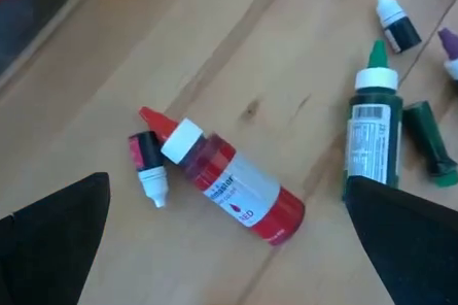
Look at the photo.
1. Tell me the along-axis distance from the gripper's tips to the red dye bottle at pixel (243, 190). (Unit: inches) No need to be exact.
That'd be 3 in.
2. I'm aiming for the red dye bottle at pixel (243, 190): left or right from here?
Right, no doubt.
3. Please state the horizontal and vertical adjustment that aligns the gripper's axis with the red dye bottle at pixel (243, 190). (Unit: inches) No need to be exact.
You'd move 1 in to the right and 2 in down.
